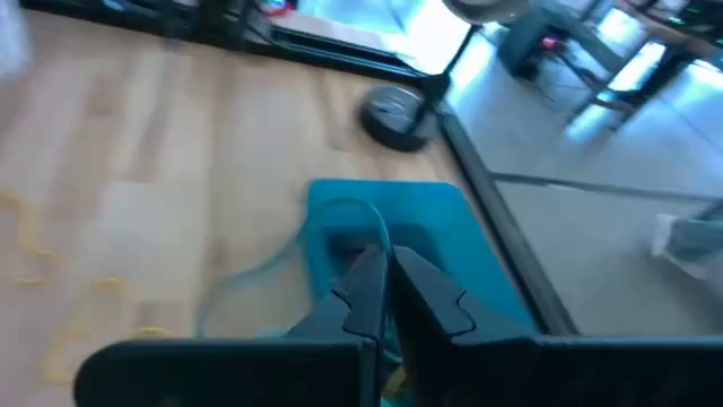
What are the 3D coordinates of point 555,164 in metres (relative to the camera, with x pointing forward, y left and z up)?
(2.616, -1.396, 0.268)

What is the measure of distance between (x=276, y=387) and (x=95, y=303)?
0.325 m

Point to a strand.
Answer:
(254, 277)

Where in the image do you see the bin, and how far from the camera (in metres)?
(453,226), 0.430 metres

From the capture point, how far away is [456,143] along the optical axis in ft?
1.947

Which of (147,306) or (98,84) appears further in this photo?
(98,84)

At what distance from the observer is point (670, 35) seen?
2.560 m

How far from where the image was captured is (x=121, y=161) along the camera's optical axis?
374mm

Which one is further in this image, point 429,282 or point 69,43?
point 69,43

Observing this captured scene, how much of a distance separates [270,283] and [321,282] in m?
0.061

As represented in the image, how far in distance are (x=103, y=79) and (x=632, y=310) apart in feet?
7.711

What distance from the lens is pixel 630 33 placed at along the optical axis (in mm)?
2986

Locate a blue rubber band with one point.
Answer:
[360,215]

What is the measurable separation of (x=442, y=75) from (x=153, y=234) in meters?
0.421

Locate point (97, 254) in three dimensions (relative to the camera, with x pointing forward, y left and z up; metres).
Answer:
(0.308, 0.221, -0.045)

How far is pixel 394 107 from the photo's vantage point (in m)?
0.569

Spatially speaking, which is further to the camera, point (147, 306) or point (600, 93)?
point (600, 93)

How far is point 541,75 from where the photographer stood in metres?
3.624

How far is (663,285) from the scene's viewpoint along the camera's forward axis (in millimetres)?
2109

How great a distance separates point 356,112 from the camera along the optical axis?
57.6 centimetres
